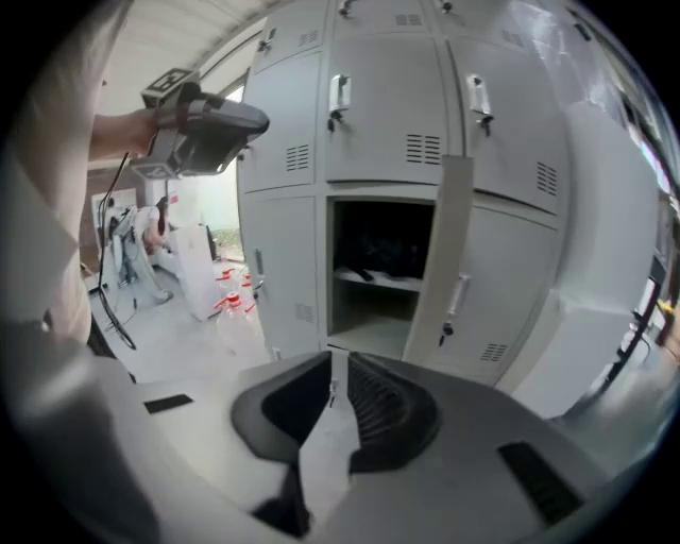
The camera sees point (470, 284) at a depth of 12 inches.
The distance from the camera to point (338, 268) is 17 inches.
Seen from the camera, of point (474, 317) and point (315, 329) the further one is point (315, 329).
